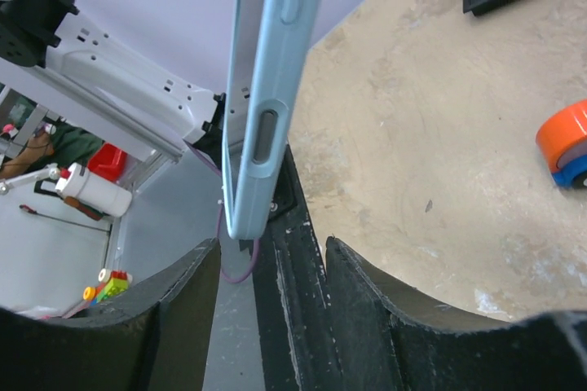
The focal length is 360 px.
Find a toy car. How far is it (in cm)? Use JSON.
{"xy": [578, 142], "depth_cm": 26.0}
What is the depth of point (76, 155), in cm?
169.1
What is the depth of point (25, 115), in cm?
104.7
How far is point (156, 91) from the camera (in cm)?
43.4
